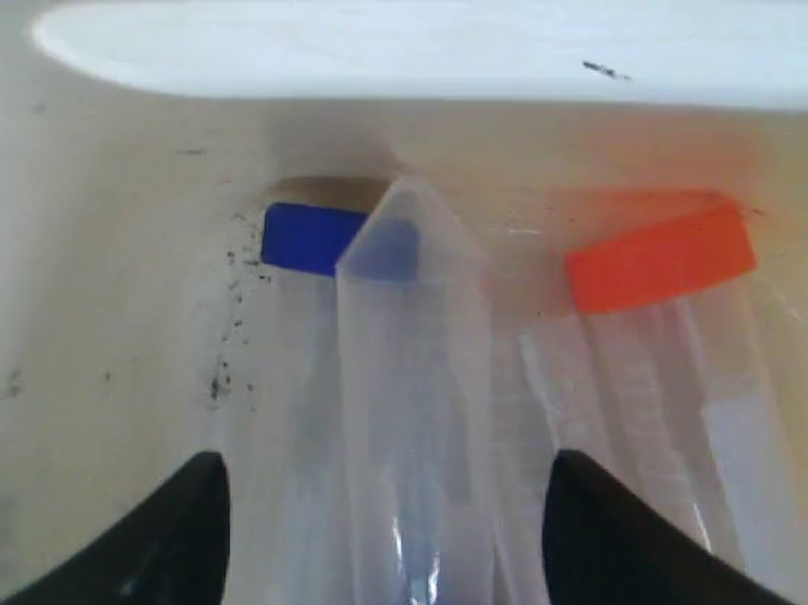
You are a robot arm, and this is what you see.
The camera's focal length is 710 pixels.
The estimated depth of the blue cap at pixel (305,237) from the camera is 15.5 centimeters.
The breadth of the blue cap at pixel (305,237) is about 1.4 centimeters.
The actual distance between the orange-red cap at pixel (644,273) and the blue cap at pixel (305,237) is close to 7.3 centimeters.
